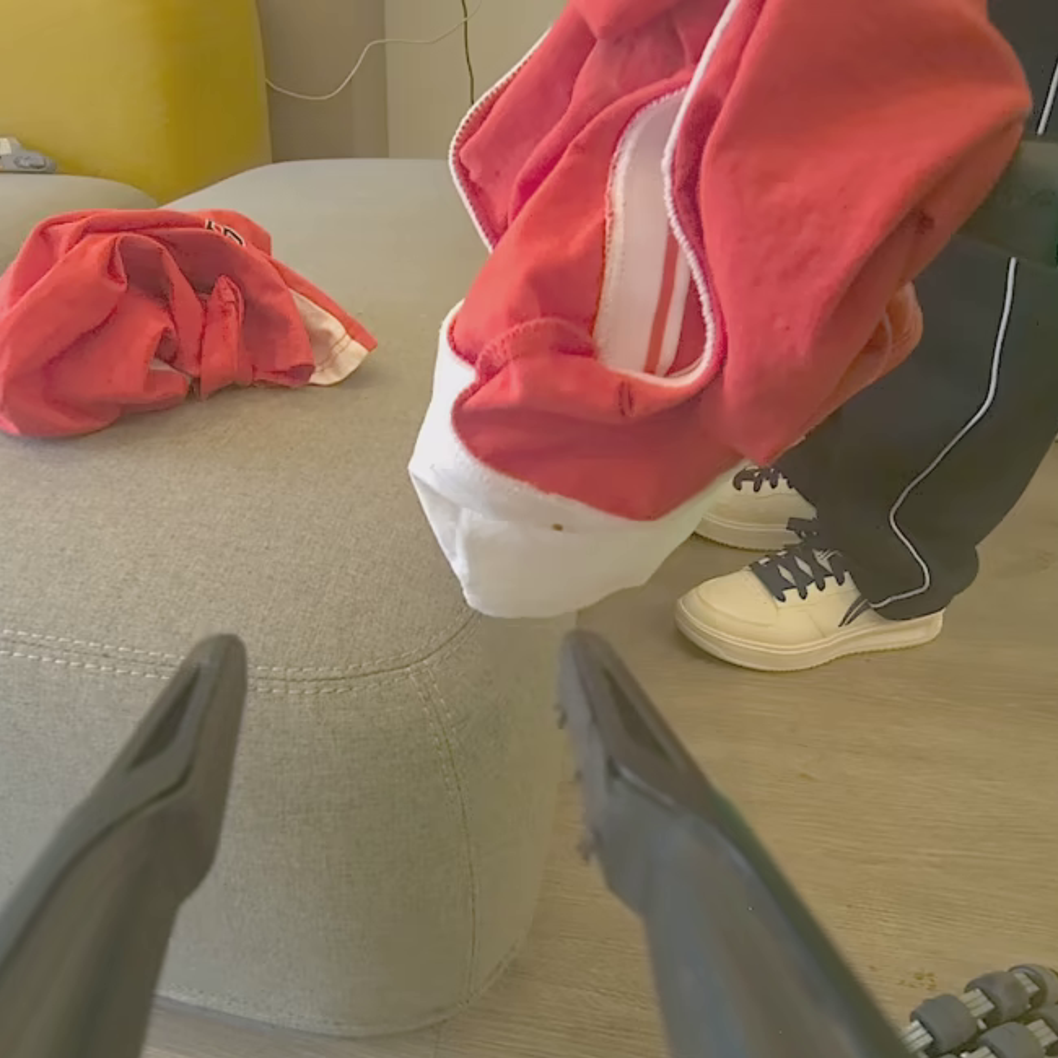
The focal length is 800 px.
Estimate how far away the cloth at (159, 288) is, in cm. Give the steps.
True span ≈ 9.7 cm
Opposite edges: (144, 210), (182, 401)
Span in the image = √((182 - 144)² + (401 - 210)²) = 195 px
Depth = focal length × true span / span in the image = 800 × 9.7 / 195 = 39.8 cm
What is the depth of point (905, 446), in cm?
67.5
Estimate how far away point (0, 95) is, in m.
1.111
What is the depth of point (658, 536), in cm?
22.1
